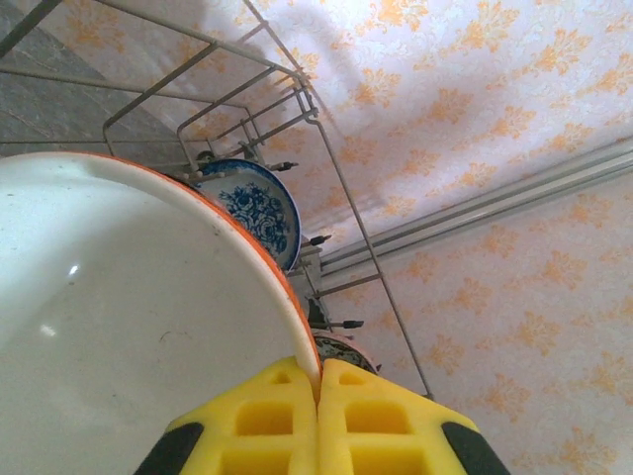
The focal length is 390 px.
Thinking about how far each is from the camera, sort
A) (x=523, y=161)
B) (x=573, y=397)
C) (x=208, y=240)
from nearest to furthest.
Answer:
1. (x=208, y=240)
2. (x=573, y=397)
3. (x=523, y=161)

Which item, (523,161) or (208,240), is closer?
(208,240)

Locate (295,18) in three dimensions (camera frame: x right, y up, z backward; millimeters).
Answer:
(-24, 204, -363)

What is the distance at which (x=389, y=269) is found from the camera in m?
0.665

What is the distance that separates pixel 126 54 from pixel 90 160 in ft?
1.195

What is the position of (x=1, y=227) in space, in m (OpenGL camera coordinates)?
(-0.083, 0.002, -0.099)

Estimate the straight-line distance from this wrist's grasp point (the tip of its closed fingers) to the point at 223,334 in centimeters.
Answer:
4.4

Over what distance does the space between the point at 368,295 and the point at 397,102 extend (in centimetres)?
33.6

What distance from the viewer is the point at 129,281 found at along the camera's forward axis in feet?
0.402

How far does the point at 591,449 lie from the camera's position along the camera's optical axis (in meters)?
0.428

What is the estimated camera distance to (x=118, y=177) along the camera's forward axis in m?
0.081

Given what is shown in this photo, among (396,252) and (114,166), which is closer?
(114,166)

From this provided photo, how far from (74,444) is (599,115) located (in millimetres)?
608

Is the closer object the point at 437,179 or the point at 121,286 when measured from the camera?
the point at 121,286

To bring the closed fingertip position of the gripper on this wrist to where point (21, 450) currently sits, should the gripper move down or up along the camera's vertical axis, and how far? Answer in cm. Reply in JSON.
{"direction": "down", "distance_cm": 2.9}

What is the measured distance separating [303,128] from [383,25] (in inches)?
5.80

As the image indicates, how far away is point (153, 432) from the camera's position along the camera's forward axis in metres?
0.126

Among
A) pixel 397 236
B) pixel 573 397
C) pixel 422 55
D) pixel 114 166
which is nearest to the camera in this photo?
pixel 114 166

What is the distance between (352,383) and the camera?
80 mm

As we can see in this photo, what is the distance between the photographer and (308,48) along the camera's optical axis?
0.389 metres

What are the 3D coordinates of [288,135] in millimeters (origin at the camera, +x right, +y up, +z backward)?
(-40, 123, -479)

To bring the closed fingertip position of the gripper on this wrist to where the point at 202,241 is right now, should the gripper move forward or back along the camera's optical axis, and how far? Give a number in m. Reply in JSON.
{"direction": "forward", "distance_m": 0.018}

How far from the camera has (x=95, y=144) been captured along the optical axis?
1.146ft

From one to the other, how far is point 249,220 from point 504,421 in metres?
0.404

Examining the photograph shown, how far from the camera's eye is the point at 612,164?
0.523m

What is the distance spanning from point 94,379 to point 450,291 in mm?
543

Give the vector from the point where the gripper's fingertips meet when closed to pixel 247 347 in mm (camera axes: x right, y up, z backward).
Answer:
(-23, 0, -27)
